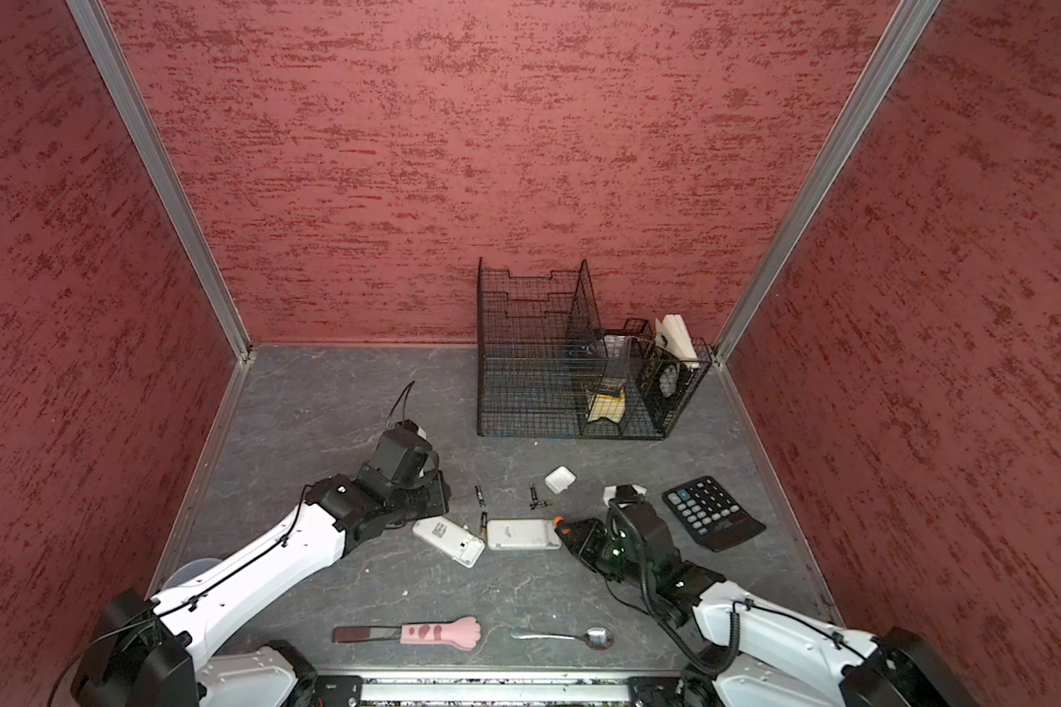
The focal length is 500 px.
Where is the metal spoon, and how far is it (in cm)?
(600, 639), 79.0 cm
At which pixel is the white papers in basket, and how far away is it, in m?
(670, 332), 0.998 m
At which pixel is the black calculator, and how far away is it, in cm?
(702, 505), 95.2 cm
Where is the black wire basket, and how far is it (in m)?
(547, 367), 1.205 m
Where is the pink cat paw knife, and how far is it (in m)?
(464, 633), 0.796 m
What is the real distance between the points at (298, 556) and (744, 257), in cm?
106.9
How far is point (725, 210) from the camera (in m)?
0.996
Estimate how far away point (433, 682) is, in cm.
78.5
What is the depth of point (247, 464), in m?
1.024
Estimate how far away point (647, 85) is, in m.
0.818
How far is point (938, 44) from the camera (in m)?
0.722
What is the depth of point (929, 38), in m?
0.736
